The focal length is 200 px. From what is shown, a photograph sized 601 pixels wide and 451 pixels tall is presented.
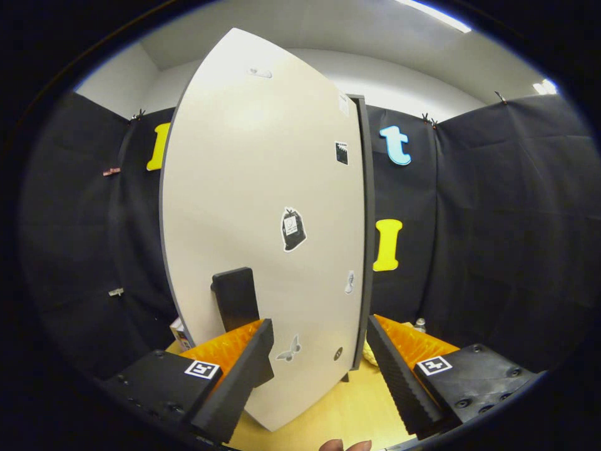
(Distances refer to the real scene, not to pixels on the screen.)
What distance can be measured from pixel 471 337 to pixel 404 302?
54.2 cm

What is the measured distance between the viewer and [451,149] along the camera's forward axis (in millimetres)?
905

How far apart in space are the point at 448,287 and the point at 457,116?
120.9cm

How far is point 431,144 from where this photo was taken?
101.3 centimetres

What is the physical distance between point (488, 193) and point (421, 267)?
25.41 inches

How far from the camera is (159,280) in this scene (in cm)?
81.4

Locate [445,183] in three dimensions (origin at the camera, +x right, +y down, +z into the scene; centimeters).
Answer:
(85.9, -30.1, 98.7)

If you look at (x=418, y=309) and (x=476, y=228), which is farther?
(x=418, y=309)

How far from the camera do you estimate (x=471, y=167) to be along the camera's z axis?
0.788 m

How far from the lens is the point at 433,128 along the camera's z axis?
3.287 ft

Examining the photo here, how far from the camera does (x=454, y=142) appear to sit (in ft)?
2.866

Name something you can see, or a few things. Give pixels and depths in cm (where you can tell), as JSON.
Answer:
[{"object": "small box", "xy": [179, 332], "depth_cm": 49.8}, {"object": "shoe cabinet door", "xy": [251, 188]}]

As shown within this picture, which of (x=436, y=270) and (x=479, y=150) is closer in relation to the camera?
(x=479, y=150)

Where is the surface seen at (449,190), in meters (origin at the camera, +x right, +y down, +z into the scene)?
(0.866, -0.248, 0.964)

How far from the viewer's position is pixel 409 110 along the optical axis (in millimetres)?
1003

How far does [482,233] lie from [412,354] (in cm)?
109.7

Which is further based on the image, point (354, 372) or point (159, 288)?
point (159, 288)

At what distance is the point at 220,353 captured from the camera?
0.092 metres
